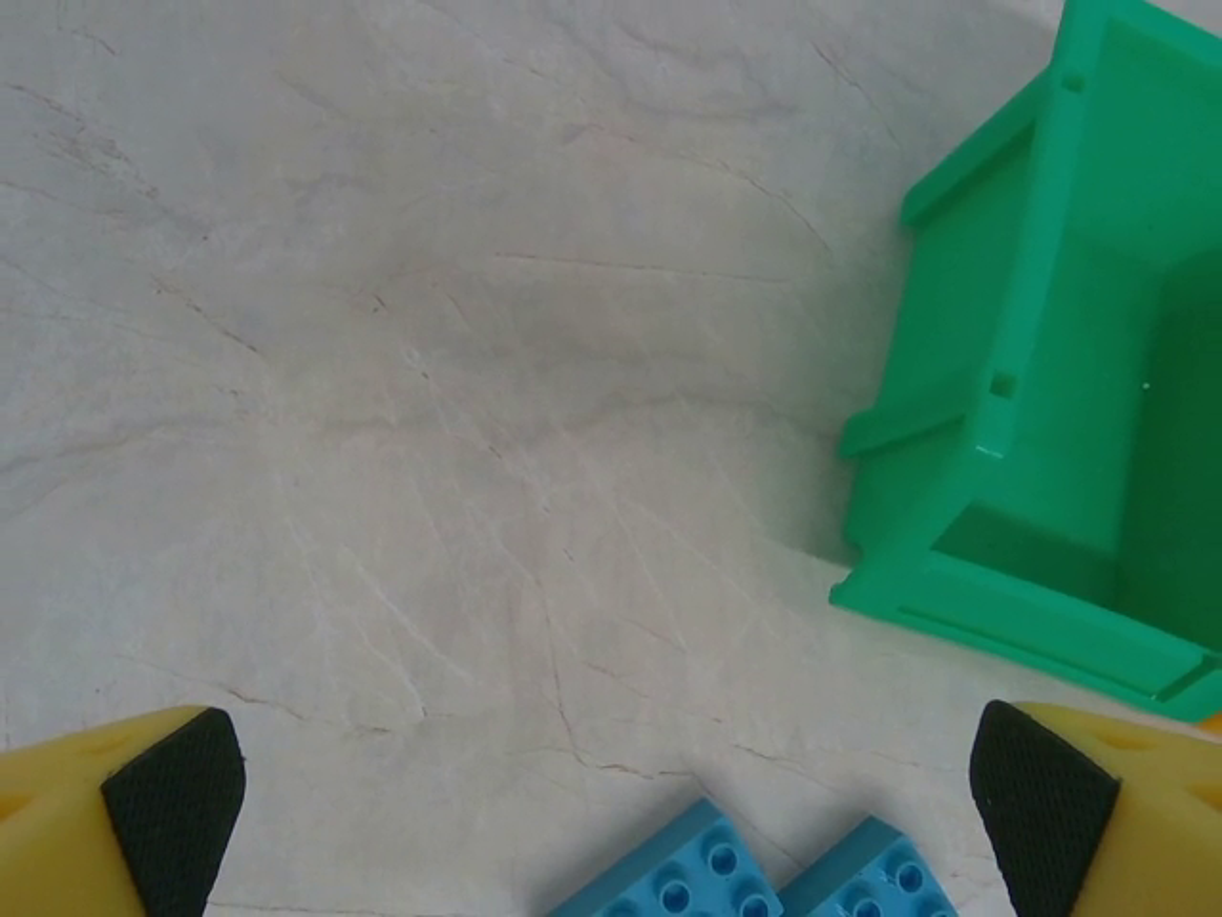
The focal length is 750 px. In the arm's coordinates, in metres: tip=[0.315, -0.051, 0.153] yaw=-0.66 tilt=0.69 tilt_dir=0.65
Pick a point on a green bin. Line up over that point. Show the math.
Green bin: pixel (1033, 524)
Going straight down, the gripper lands at: (512, 673)
Gap right in the picture ≈ 0.179 m
Gap up in the picture ≈ 0.045 m
Picture right, in the arm's axes = (cos(yaw), sin(yaw)) = (cos(-0.66), sin(-0.66)) = (0.790, -0.613)
Picture up, in the arm's axes = (-sin(yaw), cos(yaw)) = (0.613, 0.790)
Move = gap right × picture right + gap up × picture up = 0.179 × (0.790, -0.613) + 0.045 × (0.613, 0.790) = (0.169, -0.074) m
Target = tip + move = (0.315, -0.051) + (0.169, -0.074) = (0.484, -0.125) m
Distance to move = √(0.169² + (-0.074)²) = 0.184 m
Lined up before the move (within 0.02 m)? 0.184 ≥ 0.02, so no
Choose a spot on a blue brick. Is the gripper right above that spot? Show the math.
Blue brick: pixel (694, 870)
Going straight down, the gripper lands at: (512, 673)
Gap right in the picture ≈ 0.048 m
Gap up in the picture ≈ -0.052 m
Picture right, in the arm's axes = (cos(yaw), sin(yaw)) = (cos(-0.66), sin(-0.66)) = (0.790, -0.613)
Picture up, in the arm's axes = (-sin(yaw), cos(yaw)) = (0.613, 0.790)
Move = gap right × picture right + gap up × picture up = 0.048 × (0.790, -0.613) + (-0.052) × (0.613, 0.790) = (0.006, -0.071) m
Target = tip + move = (0.315, -0.051) + (0.006, -0.071) = (0.321, -0.122) m
Distance to move = √(0.006² + (-0.071)²) = 0.071 m
Lined up (within 0.02 m)? 0.071 ≥ 0.02, so no
